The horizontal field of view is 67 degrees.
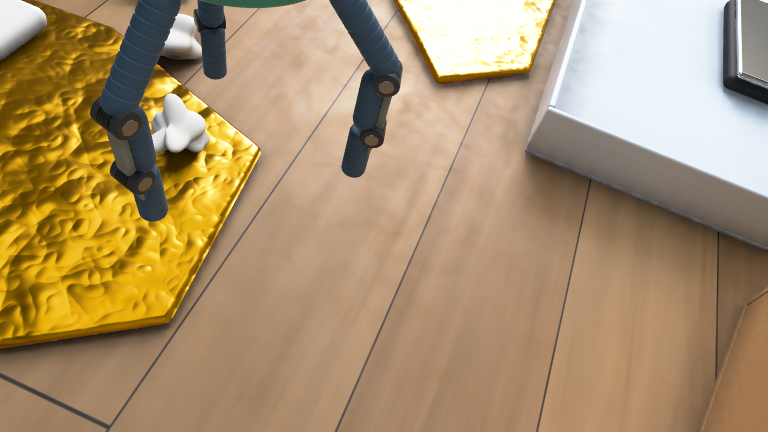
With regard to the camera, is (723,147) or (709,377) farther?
(723,147)

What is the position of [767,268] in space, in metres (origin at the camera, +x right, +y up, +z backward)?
(0.331, -0.045, -0.500)

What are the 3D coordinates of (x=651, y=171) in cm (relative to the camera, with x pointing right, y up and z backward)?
(22.7, 3.8, -49.3)

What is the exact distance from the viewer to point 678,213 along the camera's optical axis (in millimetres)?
515

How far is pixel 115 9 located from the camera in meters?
0.543

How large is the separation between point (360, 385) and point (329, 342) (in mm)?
35

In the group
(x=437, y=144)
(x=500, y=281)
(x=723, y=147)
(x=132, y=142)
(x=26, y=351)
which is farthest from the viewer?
(x=723, y=147)

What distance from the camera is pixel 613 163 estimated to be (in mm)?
502

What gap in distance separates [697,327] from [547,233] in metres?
0.133

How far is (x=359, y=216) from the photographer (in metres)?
0.454

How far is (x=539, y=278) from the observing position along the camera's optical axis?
0.451m

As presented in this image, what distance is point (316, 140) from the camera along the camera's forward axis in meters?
0.493

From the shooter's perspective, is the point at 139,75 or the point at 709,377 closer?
the point at 139,75

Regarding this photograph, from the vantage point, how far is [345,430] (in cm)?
35.7

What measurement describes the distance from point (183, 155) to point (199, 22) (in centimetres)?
11.2

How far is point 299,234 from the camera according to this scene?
1.425 feet

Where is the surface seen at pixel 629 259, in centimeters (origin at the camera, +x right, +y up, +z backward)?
(20.2, -3.6, -47.8)

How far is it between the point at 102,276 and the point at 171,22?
0.654 ft

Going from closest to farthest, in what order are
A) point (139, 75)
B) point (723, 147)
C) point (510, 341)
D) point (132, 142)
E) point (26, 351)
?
point (139, 75) → point (132, 142) → point (26, 351) → point (510, 341) → point (723, 147)

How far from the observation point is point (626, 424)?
393 millimetres

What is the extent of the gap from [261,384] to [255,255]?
0.095 metres

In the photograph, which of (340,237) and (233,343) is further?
(340,237)

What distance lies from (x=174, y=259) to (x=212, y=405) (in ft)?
0.335
